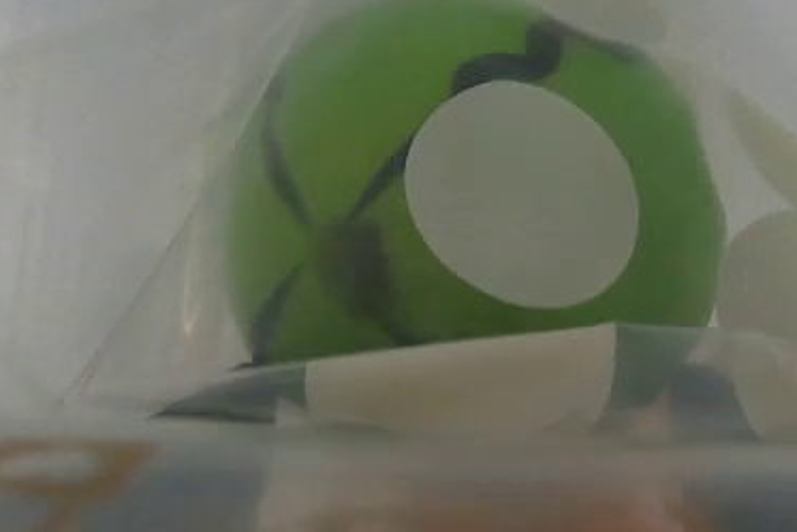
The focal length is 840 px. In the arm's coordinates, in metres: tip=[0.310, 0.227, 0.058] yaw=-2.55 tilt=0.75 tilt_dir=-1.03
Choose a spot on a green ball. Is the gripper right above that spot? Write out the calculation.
Green ball: pixel (385, 227)
Where the gripper would land: (463, 331)
Gap right in the image: about -0.013 m
Gap up in the image: about 0.029 m
Image right, in the arm's axes = (cos(yaw), sin(yaw)) = (cos(-2.55), sin(-2.55)) = (-0.830, -0.558)
Image up, in the arm's axes = (-sin(yaw), cos(yaw)) = (0.558, -0.830)
Move = gap right * image right + gap up * image up = -0.013 * (-0.830, -0.558) + 0.029 * (0.558, -0.830) = (0.027, -0.017) m
Target = tip + move = (0.310, 0.227) + (0.027, -0.017) = (0.337, 0.210) m
Length of the move = sqrt(0.027^2 + (-0.017)^2) = 0.032 m
Lined up (within 0.02 m)? 0.032 >= 0.02, so no
